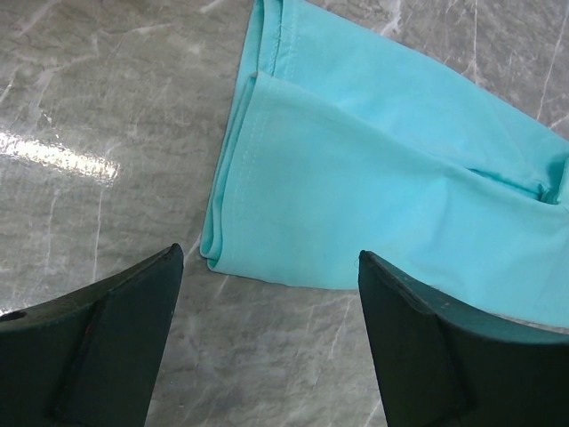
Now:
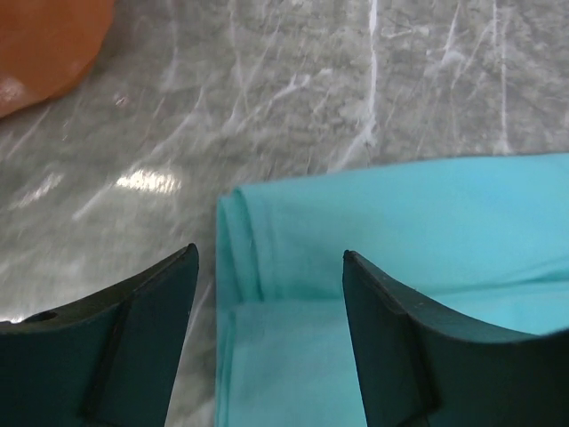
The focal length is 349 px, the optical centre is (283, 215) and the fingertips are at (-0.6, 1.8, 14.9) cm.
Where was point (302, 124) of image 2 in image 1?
[356, 1]
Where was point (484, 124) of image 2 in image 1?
[463, 45]
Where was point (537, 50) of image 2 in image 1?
[495, 7]
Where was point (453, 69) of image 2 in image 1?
[447, 1]
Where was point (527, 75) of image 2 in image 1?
[489, 21]
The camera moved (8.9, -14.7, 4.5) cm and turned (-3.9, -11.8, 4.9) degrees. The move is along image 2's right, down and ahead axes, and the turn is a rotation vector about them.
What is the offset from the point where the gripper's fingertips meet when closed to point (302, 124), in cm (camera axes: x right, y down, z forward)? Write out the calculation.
In image 1: (356, 1)
Lens distortion: small
Corrected for the turn = (356, 1) rotated by (3.9, 11.8, -4.9) degrees = (419, -58)
Disparity in y = -58 - 124 = -182 px
Pixels from centre = -58 - 215 = -273 px
Depth = (focal length * move down - pixels from centre * move ahead) / disparity = (349 * (-14.7) - (-273) * 4.5) / (-182) = (-5130.3 - (-1228.5)) / (-182) = -3901.8 / (-182) = 21.4 cm
Right of the camera = (x - centre x) * depth / focal length = (302 - 283) * 21.4 / 349 = 1.2 cm
Down from the camera = (y - centre y) * depth / focal length = (124 - 215) * 21.4 / 349 = -5.6 cm
Offset = (right, down, depth) - fingertips = (1.2, -5.6, 21.4) - (-0.6, 1.8, 14.9) = (1.8, -7.4, 6.5) cm
If I closed now, would that point be between the fingertips? no
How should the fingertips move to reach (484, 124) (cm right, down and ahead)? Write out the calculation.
In image 1: (463, 45)
Lens distortion: small
Corrected for the turn = (463, 45) rotated by (3.9, 11.8, -4.9) degrees = (557, -34)
Disparity in y = -34 - 124 = -158 px
Pixels from centre = -34 - 215 = -249 px
Depth = (focal length * move down - pixels from centre * move ahead) / disparity = (349 * (-14.7) - (-249) * 4.5) / (-158) = (-5130.3 - (-1120.5)) / (-158) = -4009.8 / (-158) = 25.4 cm
Right of the camera ≈ 14.8 cm
Down from the camera ≈ -6.7 cm
Offset = (right, down, depth) - fingertips = (14.8, -6.7, 25.4) - (-0.6, 1.8, 14.9) = (15.4, -8.5, 10.5) cm
If I closed now, would that point be between the fingertips? no
